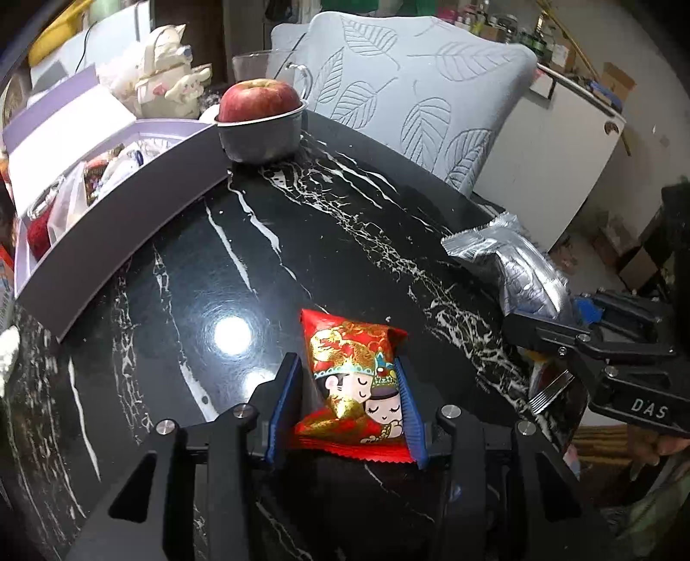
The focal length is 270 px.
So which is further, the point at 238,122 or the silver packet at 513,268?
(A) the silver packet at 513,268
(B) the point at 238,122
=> B
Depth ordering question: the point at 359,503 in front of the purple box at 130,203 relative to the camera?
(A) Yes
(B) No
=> A
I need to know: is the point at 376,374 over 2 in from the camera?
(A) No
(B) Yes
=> B
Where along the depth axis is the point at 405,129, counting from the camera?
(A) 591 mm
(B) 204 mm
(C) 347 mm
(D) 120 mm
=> C
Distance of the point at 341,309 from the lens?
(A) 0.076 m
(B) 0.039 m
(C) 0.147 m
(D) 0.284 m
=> C
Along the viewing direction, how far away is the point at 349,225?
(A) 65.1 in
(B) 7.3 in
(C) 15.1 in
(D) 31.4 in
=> B
